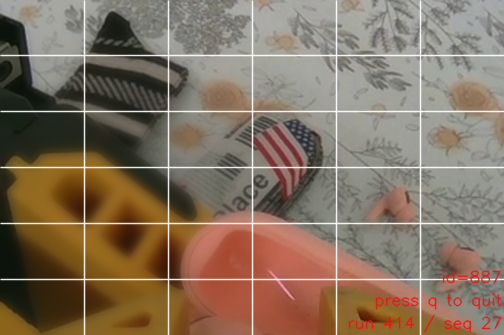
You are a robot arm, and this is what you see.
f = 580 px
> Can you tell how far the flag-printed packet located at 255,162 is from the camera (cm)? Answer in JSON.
{"answer_cm": 34.6}
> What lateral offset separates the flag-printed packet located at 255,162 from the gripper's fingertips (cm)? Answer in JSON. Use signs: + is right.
{"right_cm": 0.2}
